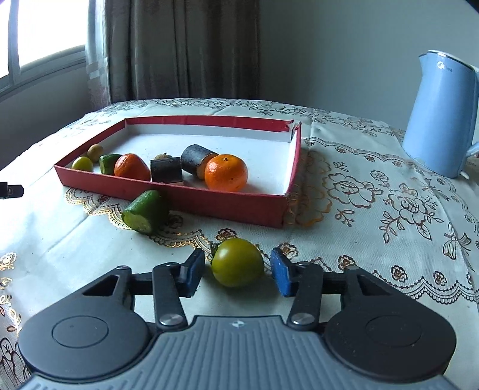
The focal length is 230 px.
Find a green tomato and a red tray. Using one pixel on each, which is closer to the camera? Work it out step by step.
Green tomato: at (237, 262), depth ≈ 13.6 cm
Red tray: at (209, 201), depth ≈ 19.0 cm
Depths: 13.6 < 19.0
Closer: green tomato
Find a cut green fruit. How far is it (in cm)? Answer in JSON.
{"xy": [143, 211], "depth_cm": 17.4}
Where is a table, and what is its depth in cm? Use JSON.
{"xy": [374, 216], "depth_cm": 20.5}
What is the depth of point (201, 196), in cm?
18.8
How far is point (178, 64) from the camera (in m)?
0.81
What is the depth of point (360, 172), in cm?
27.6
